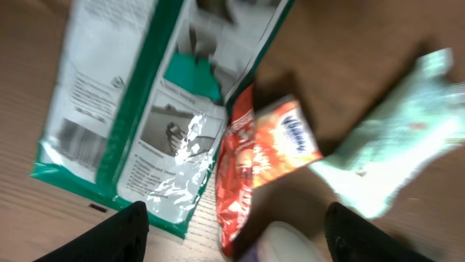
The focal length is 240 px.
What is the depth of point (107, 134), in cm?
17.7
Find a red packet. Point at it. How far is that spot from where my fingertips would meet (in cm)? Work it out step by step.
Where the fingertips would meet: at (232, 214), depth ≈ 9.5 cm
Red packet: at (235, 182), depth ≈ 17.7 cm
Ahead = object depth - fingertip depth = 17.7 - 9.5 = 8.2 cm
Right of the fingertips ≈ 0.1 cm
Down from the fingertips ≈ 0.4 cm
Total distance = √(ahead² + right² + down²) = √(8.2² + 0.1² + 0.4²) = 8.2 cm
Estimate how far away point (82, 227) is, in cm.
23.0
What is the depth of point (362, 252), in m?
0.07
